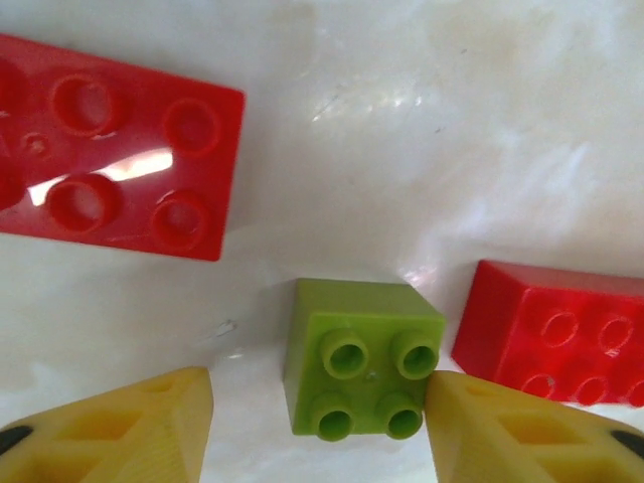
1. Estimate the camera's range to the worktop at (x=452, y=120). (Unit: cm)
9.4 centimeters.
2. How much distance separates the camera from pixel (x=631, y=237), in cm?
11.4 centimeters.
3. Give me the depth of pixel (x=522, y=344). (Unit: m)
0.094 meters.
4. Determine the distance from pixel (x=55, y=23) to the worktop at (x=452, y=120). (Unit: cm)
8.6 centimeters.
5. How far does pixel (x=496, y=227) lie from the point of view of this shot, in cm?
10.5 centimeters.
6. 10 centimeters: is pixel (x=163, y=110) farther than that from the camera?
Nope.
